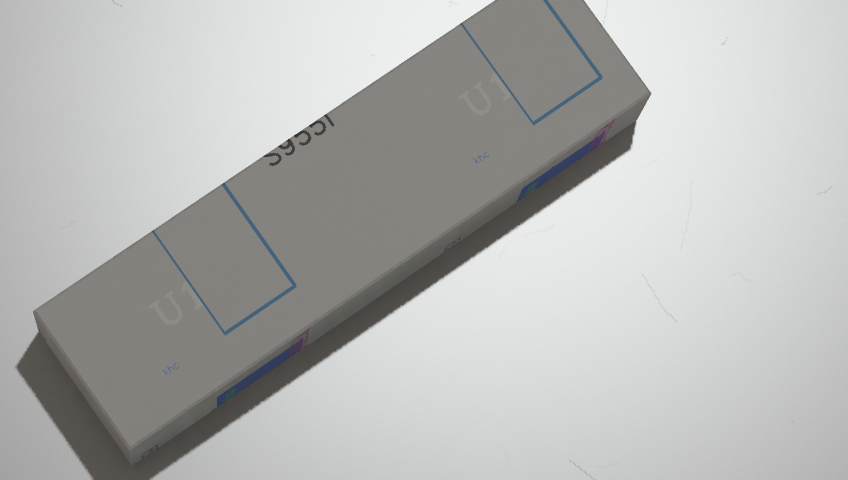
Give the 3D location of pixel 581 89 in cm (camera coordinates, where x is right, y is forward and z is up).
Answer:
(4.6, 101.8, 4.4)

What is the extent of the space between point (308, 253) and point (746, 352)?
0.140 meters

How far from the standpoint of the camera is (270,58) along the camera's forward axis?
105.2 cm

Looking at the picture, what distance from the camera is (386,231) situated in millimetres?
1006

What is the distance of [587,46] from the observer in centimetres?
102.1

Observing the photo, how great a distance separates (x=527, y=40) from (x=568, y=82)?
0.057ft

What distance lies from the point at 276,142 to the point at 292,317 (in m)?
0.070

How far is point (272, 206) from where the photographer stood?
1006mm

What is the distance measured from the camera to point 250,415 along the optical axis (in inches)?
40.57

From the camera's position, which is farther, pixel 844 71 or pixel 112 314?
pixel 844 71

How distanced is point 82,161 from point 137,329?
2.76 inches

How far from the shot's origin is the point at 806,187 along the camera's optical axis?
1.054 metres

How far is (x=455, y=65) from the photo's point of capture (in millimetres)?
1017

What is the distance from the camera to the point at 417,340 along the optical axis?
40.86 inches

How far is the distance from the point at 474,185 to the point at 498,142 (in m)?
0.015

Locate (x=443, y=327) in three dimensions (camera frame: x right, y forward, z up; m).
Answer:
(0.006, 1.039, -0.026)

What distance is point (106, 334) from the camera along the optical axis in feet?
3.266

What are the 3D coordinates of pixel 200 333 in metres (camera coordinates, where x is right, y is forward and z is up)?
(-0.065, 0.997, -0.027)

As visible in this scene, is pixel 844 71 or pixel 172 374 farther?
pixel 844 71

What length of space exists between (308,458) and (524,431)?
0.065m
